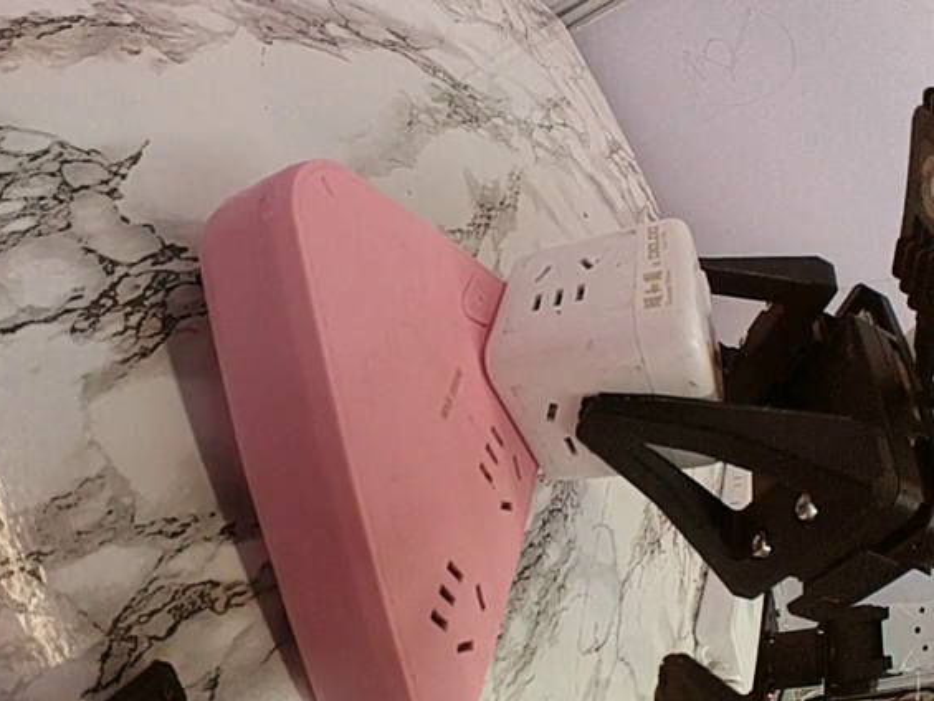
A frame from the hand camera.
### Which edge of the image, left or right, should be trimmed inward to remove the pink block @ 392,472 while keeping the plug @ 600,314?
Left

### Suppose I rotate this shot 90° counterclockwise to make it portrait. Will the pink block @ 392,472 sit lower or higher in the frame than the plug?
Lower

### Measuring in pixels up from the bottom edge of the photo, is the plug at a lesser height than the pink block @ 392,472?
No

